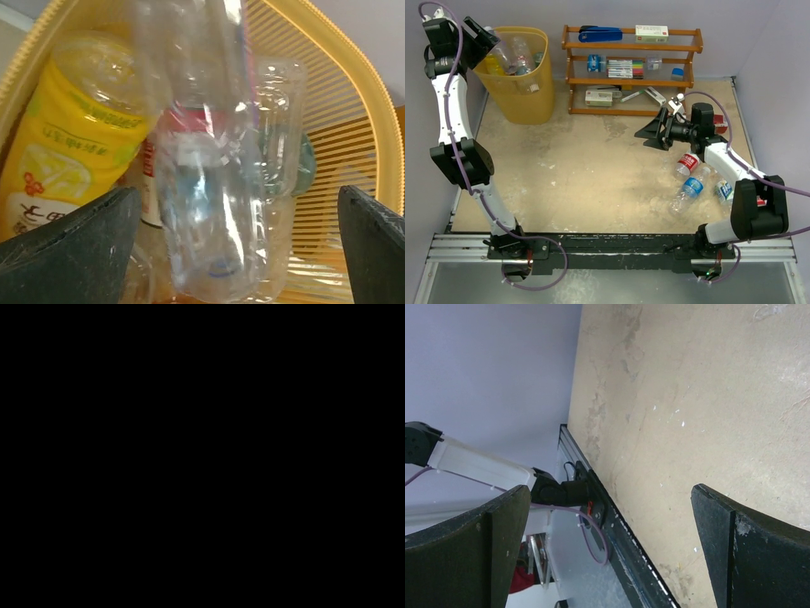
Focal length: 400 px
Q1. how far do the fingers have to go forward to get to the yellow-labelled bottle at x=60, y=161
[mm]
A1. 46 millimetres

Q2. Left or right: where is the yellow-labelled bottle at x=60, y=161 relative to the jaws?
A2. left

